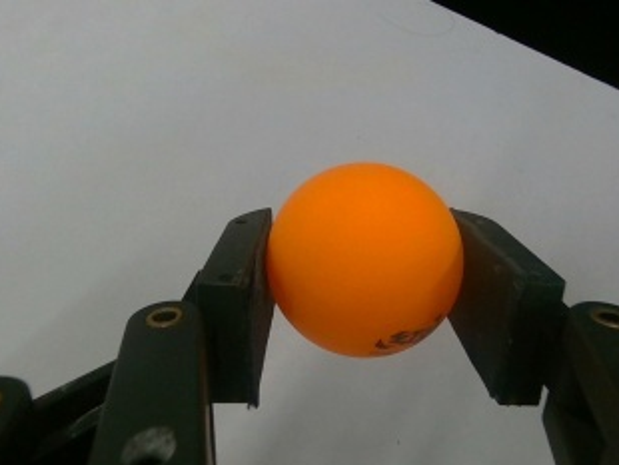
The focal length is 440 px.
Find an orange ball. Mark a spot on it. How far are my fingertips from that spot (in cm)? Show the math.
Where the fingertips would meet: pixel (352, 247), depth ≈ 11.2 cm
Orange ball: pixel (338, 298), depth ≈ 8.0 cm
Ahead = object depth − fingertip depth = 8.0 − 11.2 = -3.2 cm
Right of the fingertips ≈ -0.5 cm
Down from the fingertips ≈ 0.9 cm
Distance = √(ahead² + right² + down²) = √((-3.2)² + (-0.5)² + 0.9²) = 3.4 cm
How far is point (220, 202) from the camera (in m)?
0.198
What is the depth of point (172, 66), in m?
0.239
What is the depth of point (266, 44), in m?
0.259
